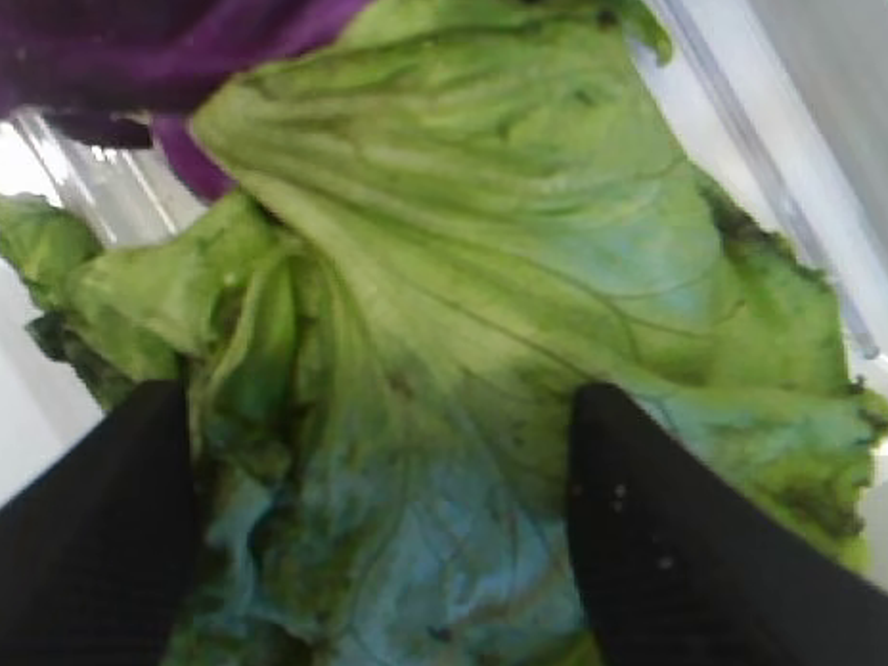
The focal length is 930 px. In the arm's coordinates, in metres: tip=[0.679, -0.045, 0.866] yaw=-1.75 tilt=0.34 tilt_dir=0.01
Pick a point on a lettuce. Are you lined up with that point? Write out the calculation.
Lettuce: pixel (492, 339)
Going straight down, the gripper lands at: (380, 455)
Gap right in the picture ≈ 0.015 m
Gap up in the picture ≈ 0.015 m
Picture right, in the arm's axes = (cos(yaw), sin(yaw)) = (cos(-1.75), sin(-1.75)) = (-0.178, -0.984)
Picture up, in the arm's axes = (-sin(yaw), cos(yaw)) = (0.984, -0.178)
Move = gap right × picture right + gap up × picture up = 0.015 × (-0.178, -0.984) + 0.015 × (0.984, -0.178) = (0.012, -0.017) m
Goal = tip + move = (0.679, -0.045) + (0.012, -0.017) = (0.691, -0.062) m
Length of the move = √(0.012² + (-0.017)²) = 0.021 m
Lined up (within 0.02 m)? 0.021 ≥ 0.02, so no
